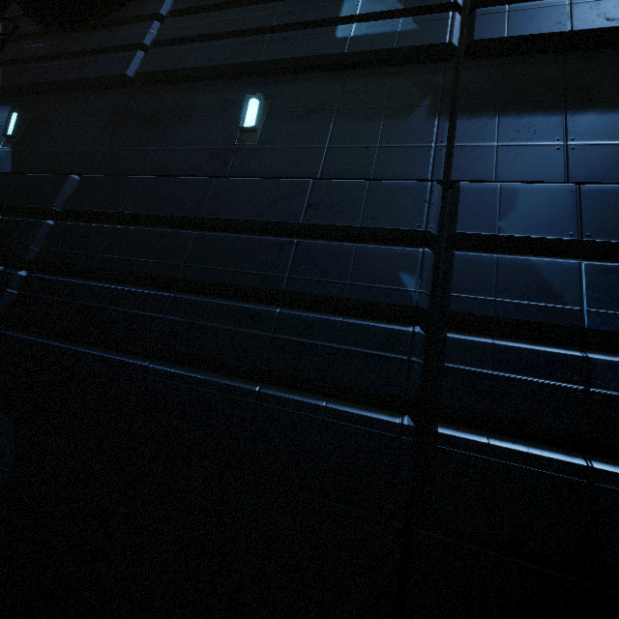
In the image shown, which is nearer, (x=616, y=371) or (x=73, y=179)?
(x=616, y=371)

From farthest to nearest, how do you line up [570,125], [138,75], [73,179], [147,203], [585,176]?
1. [138,75]
2. [73,179]
3. [147,203]
4. [570,125]
5. [585,176]

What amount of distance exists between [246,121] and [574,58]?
15.4 feet

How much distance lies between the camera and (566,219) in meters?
3.25

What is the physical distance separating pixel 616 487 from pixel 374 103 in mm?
5269

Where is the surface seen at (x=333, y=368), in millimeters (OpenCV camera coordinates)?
(249, 616, 3258)

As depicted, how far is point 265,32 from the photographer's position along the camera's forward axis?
18.6ft

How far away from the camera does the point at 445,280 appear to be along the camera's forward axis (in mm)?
3371

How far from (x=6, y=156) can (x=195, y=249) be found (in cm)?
580

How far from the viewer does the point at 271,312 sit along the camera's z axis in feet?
11.9

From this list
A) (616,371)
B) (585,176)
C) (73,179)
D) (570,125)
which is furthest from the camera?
(73,179)

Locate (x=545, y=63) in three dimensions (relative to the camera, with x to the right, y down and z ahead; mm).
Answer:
(3237, -3383, 4254)

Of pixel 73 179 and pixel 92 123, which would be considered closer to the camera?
pixel 73 179

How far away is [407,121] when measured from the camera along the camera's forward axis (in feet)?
14.6

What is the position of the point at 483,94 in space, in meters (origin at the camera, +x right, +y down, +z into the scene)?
(2.41, -2.99, 4.30)

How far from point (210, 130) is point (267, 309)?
12.1 feet

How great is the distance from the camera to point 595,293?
9.68 feet

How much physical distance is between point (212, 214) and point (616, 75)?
5.55 metres

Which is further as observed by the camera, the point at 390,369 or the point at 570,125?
the point at 570,125

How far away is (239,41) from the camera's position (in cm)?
566

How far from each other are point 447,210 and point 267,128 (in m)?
3.17

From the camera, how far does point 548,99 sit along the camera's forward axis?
4.05 metres

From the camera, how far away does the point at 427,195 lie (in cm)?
371
